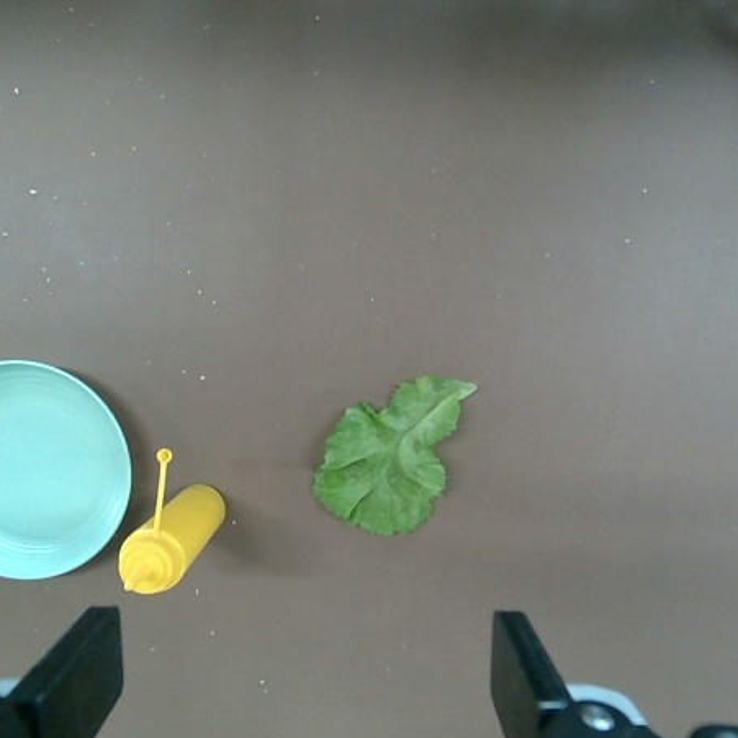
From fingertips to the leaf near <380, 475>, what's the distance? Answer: roughly 41.3 centimeters
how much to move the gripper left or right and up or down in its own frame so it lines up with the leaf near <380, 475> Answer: right 3.8 centimeters and down 6.0 centimeters
